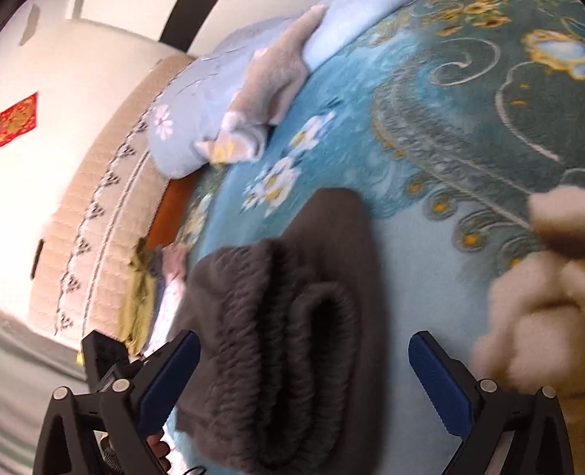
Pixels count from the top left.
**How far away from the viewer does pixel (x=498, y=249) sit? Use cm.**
9.1 centimeters.

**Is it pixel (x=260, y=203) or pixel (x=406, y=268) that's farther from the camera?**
Pixel (x=260, y=203).

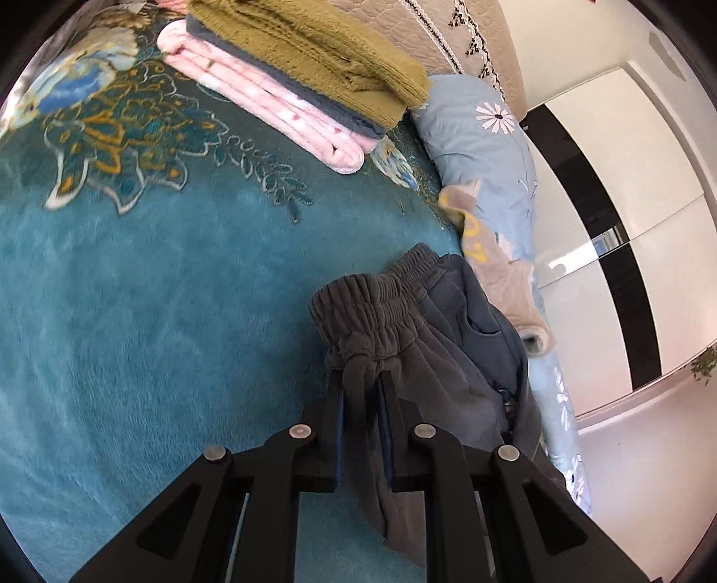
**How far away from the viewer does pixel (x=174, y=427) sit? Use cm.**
9.2 centimeters.

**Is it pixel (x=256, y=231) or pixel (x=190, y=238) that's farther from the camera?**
Pixel (x=256, y=231).

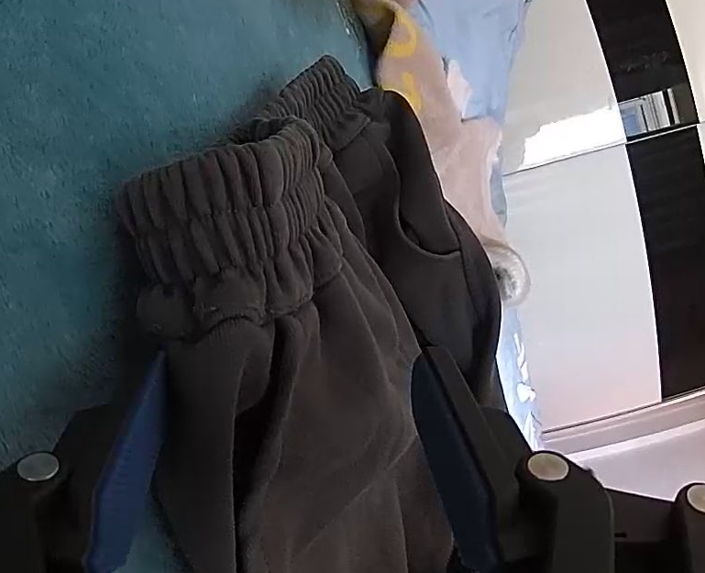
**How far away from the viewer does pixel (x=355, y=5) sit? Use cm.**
58.5 centimeters.

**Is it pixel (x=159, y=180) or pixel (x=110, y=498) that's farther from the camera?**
Pixel (x=159, y=180).

